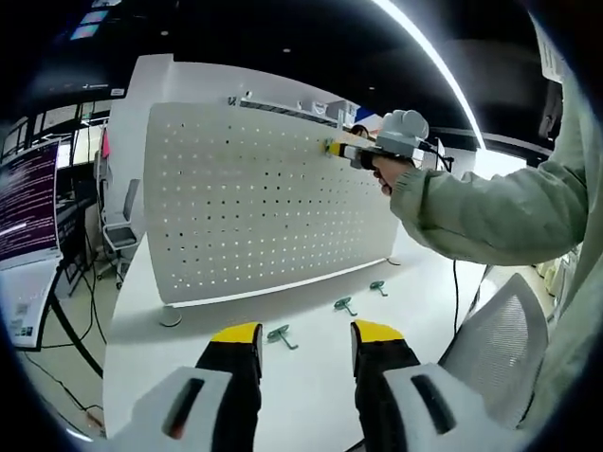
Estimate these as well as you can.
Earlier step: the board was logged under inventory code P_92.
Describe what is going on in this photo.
A large white pegboard full of holes stands on a white table, with a few small green objects lying in front of it. On the right, a person in a pale green sleeve holds a device with a yellow tip up to the board. Two black gripper parts with yellow tips reach in from the bottom, and an office-like room is visible behind.
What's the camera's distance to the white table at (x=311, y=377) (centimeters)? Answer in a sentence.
The white table at (x=311, y=377) sits about 22.8 cm away.
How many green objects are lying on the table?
There are three green objects on the table.
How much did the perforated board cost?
The photo can't tell me what the board cost.
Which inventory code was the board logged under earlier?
The board was logged under inventory code P_92.
